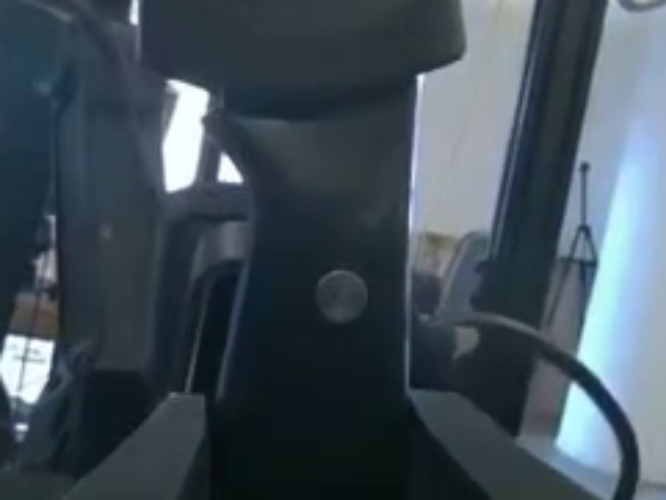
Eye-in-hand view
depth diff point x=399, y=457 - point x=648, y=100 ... -378.2 centimeters
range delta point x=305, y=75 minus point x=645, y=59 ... -379.8 centimeters
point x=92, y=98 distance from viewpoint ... 37.6 centimeters
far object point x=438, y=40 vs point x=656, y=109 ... Point x=656, y=109
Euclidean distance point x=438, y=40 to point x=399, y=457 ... 4.7 centimeters
